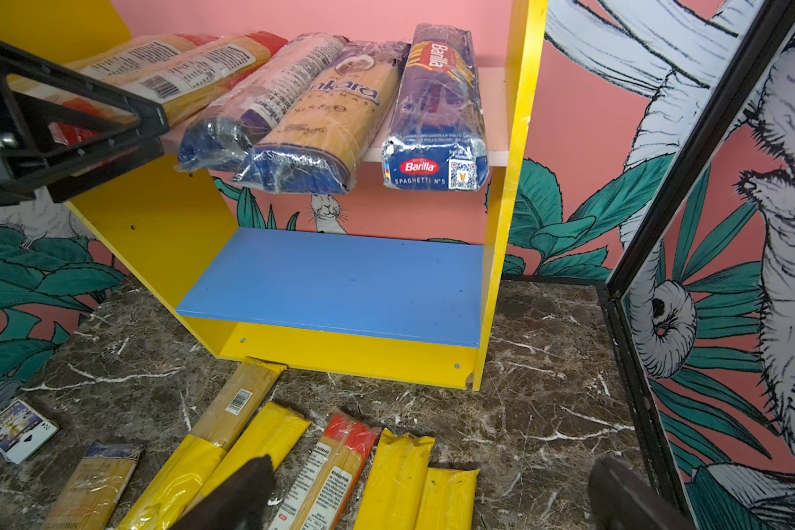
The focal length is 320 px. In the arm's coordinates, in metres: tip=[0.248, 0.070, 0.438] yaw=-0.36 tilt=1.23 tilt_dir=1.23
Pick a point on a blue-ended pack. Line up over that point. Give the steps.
Blue-ended pack: pixel (434, 148)
Where the gripper would land: below the picture
Offset right in the picture ≈ 0.002 m
Offset up in the picture ≈ 0.175 m
Picture right, in the arm's axes = (cos(yaw), sin(yaw)) = (cos(-0.36), sin(-0.36)) = (0.936, -0.352)
Picture up, in the arm's axes = (-sin(yaw), cos(yaw)) = (0.352, 0.936)
Move = offset right · picture right + offset up · picture up = 0.002 · (0.936, -0.352) + 0.175 · (0.352, 0.936) = (0.063, 0.163) m
Target = tip + move = (0.248, 0.070) + (0.063, 0.163) = (0.311, 0.233) m
Distance to move = √(0.063² + 0.163²) = 0.175 m
Lined up to begin with (within 0.02 m)? 0.175 ≥ 0.02, so no
